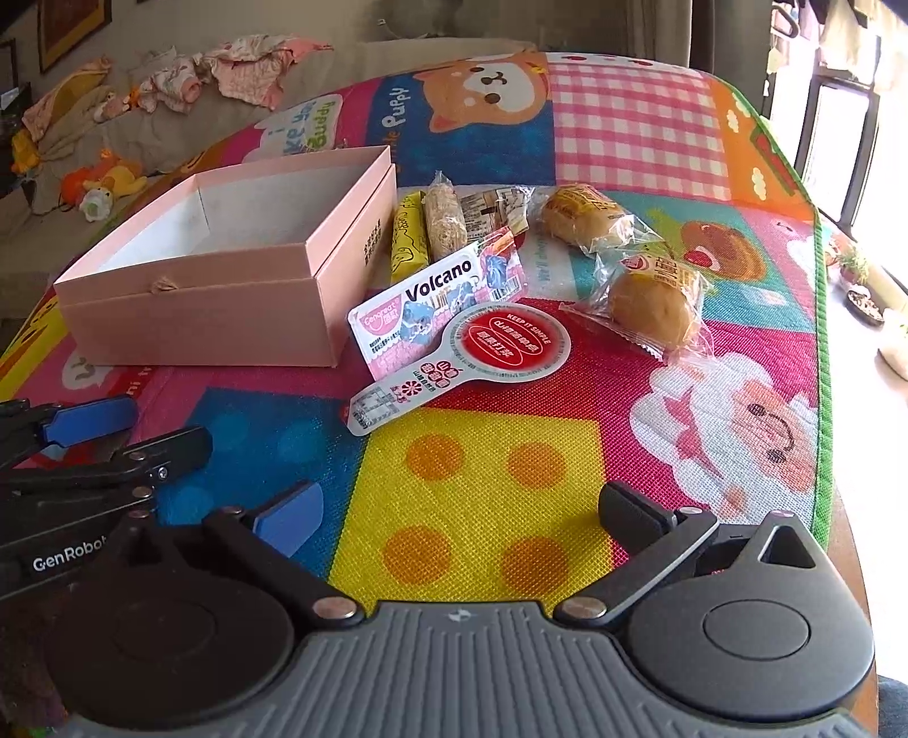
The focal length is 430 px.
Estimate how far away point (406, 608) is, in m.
0.06
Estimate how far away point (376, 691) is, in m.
0.04
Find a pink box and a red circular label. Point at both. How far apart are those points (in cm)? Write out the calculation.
Pink box: at (247, 265), depth ≈ 16.8 cm
Red circular label: at (505, 339), depth ≈ 20.1 cm
Offset across the image ≈ 12.1 cm
Depth offset = 20.1 - 16.8 = 3.3 cm
Straight-line distance = sqrt(offset across the image^2 + depth offset^2) = sqrt(12.1^2 + 3.3^2) = 12.5 cm
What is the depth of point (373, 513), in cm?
15.2
